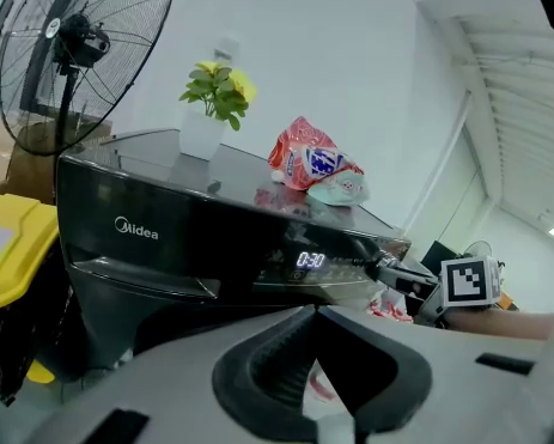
Input: From point x=272, y=113, how far is the dial located at x=378, y=265, in m? No need to be exact. Reply in plain English.
Output: Straight line: 0.83 meters.
Input: From point x=409, y=128, how far is point x=458, y=283, in m? No need to be exact. Reply in plain English.
Output: Straight line: 1.41 meters.
Input: From point x=448, y=199, how far is point x=172, y=177, in m? No need to be exact. Reply in plain English.
Output: Straight line: 3.13 meters.
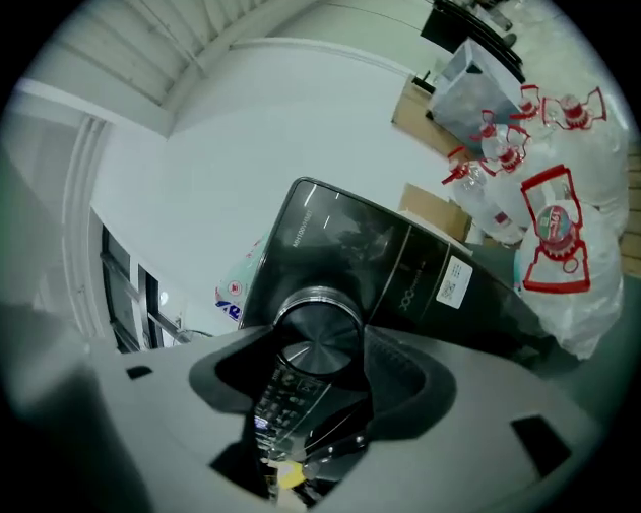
Input: From point x=396, y=148, how far is the dial located at x=317, y=339, in m? No need to be exact. Reply in plain English.
Output: Straight line: 1.10 meters.
Input: From point x=298, y=283, how far is point x=236, y=271, in m? No need to be exact. Reply in plain English.
Output: Straight line: 0.16 meters.
Input: From point x=230, y=127, how far is point x=257, y=287, in m? No need to be exact. Reply in plain English.
Output: Straight line: 1.25 meters.
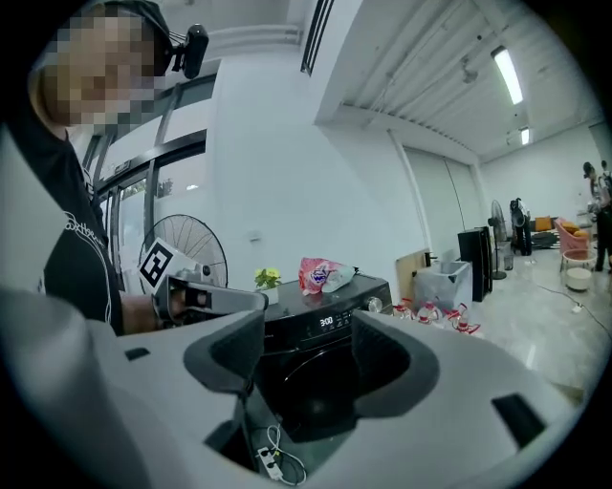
Input: From the dial located at x=374, y=305, how far is the lit display located at x=327, y=320, in m? No need to be exact. Reply in plain English.
Output: Straight line: 0.18 meters.
Input: From point x=369, y=116, how far is point x=340, y=250, in m? No need to be exact. Reply in plain English.
Output: Straight line: 1.78 meters.
Input: From point x=229, y=217, how far is point x=273, y=309, in m? No need to be exact. Reply in plain English.
Output: Straight line: 0.95 meters.
